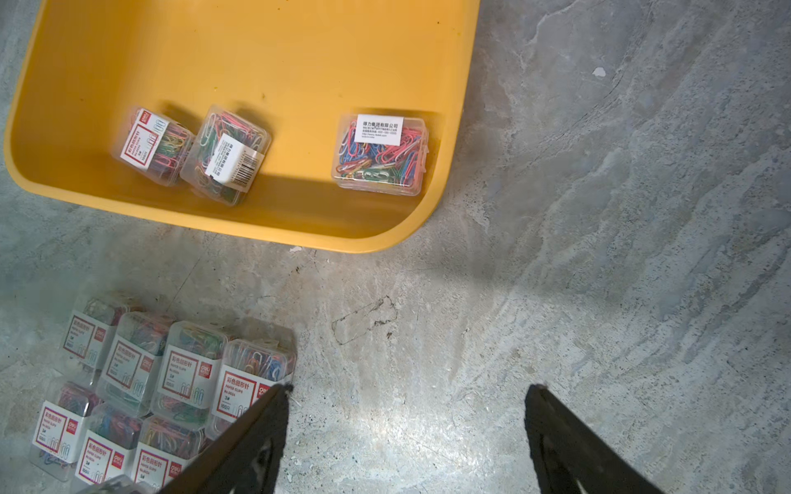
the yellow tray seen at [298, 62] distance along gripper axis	237 mm
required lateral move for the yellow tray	left
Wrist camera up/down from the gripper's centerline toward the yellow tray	up
